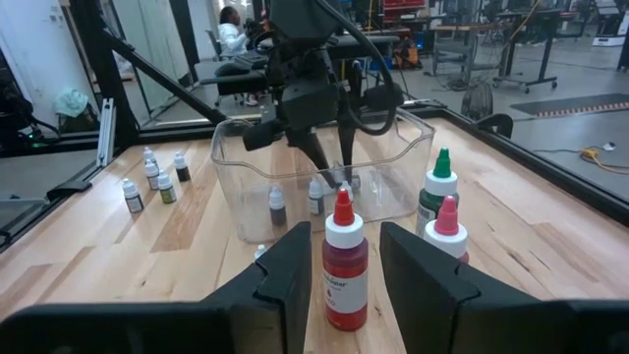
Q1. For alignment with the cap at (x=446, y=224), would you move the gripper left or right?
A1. Right.

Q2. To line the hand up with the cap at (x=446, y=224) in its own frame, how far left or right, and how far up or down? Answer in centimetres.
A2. Right: 7.9 cm and down: 5.0 cm.

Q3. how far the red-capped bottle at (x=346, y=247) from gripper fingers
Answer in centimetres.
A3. 11.6 cm.

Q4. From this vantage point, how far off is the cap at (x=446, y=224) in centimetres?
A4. 21.6 cm.

